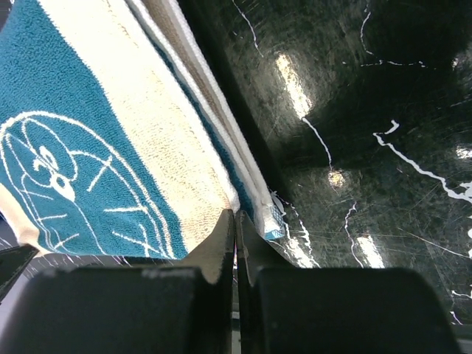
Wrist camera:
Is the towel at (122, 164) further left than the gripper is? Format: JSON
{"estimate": true}
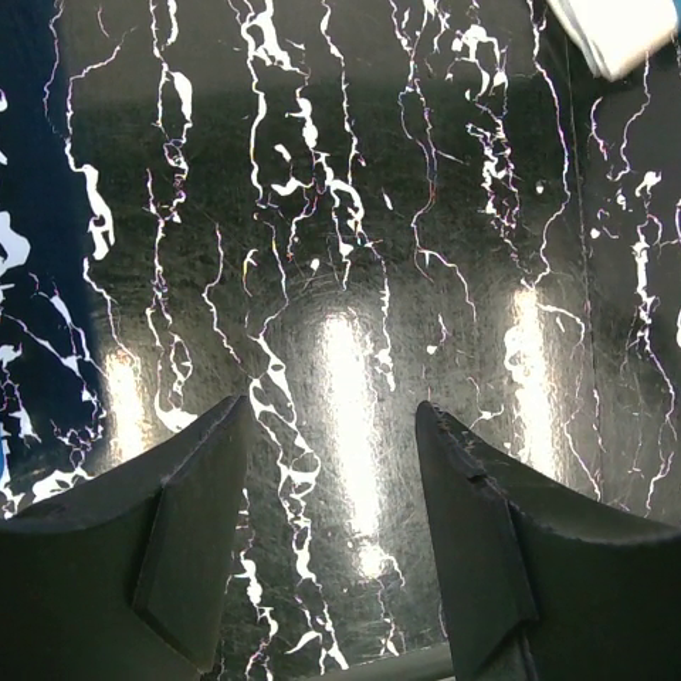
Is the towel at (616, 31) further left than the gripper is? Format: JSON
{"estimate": false}
